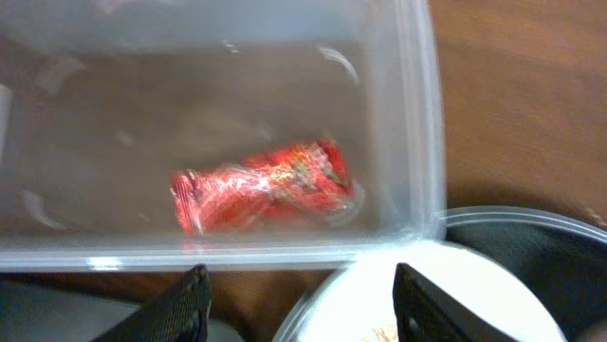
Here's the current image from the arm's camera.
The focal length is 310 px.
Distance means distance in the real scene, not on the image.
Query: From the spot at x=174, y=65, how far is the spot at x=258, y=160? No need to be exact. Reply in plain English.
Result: A string stretched from the spot at x=174, y=65 to the spot at x=258, y=160 would measure 5 inches.
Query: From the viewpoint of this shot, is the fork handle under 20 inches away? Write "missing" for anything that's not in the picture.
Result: missing
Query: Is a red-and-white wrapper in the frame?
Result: Yes.
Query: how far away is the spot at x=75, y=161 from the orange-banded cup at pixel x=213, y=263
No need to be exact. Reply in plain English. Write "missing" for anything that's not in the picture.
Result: missing
